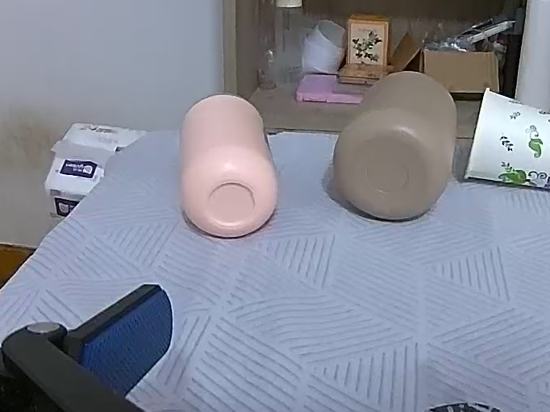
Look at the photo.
Question: If the tissue pack slides right in the image, does the sideways gap between it and the white leaf-print paper cup at column 528, row 151 get smaller?
Answer: yes

Question: In this photo, which way should my eyes move to go from the white leaf-print paper cup at column 528, row 151 to the tissue pack, left or right?
Answer: left

Question: After exchanging the positions of the taupe cup at column 395, row 157 and the tissue pack, would the camera see the tissue pack as the nearer of the two?
Answer: yes

Question: Relative to the taupe cup at column 395, row 157, does the tissue pack belong to the background or the foreground of the shot?
Answer: the background

Question: Suppose the taupe cup at column 395, row 157 stays put and the pink cup at column 226, row 177 is blown toward it. Would the pink cup at column 226, row 177 drift to the right in the photo?
Answer: yes

